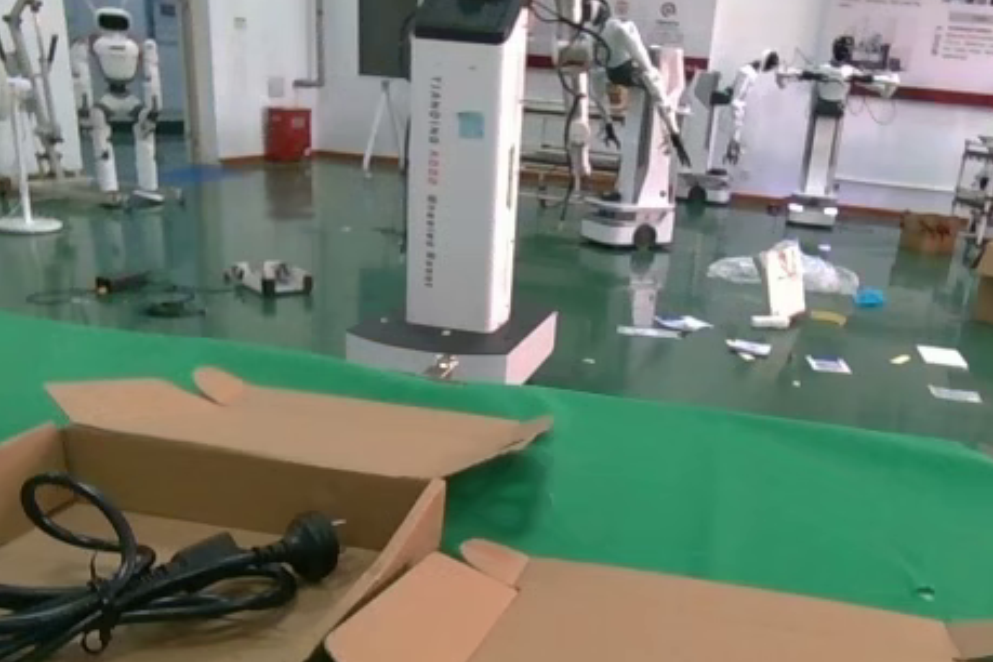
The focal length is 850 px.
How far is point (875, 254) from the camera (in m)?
5.920
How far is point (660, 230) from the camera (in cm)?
541.9
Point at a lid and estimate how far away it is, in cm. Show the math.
Location: (345, 433)
Edges: (48, 385), (506, 453)
Span in pixels = sqrt((506 - 48)**2 + (453 - 385)**2) = 463 px
Real span ~ 31.1 cm
Depth = focal length * real span / span in pixels = 850 * 31.1 / 463 = 57.1 cm
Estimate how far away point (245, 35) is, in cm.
632.9
